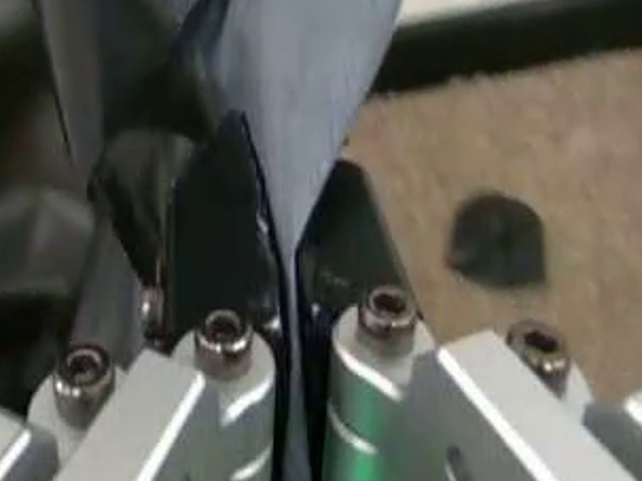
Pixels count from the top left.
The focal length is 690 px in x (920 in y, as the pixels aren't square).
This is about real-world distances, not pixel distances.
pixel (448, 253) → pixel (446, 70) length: 4.9 inches
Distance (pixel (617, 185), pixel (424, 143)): 5.1 inches
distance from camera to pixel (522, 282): 19.4 inches
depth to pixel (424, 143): 21.7 inches
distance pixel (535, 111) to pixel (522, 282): 4.7 inches
